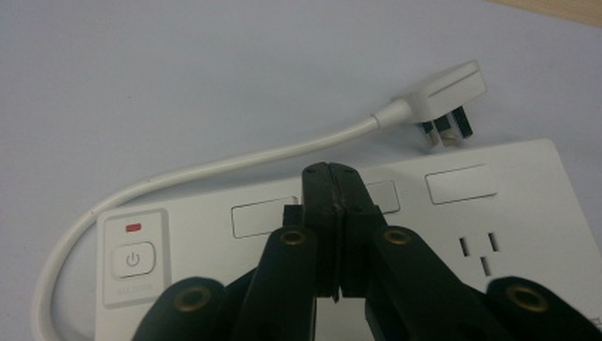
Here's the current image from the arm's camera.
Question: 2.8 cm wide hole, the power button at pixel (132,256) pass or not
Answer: yes

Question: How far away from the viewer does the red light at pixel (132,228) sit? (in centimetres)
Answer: Depth: 13.5 cm.

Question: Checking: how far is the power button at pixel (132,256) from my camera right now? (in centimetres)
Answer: Its depth is about 13.1 cm.

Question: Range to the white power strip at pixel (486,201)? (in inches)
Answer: It's roughly 5.2 in from the lens.

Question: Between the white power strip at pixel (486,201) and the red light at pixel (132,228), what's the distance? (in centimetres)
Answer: I get 15.4 cm.

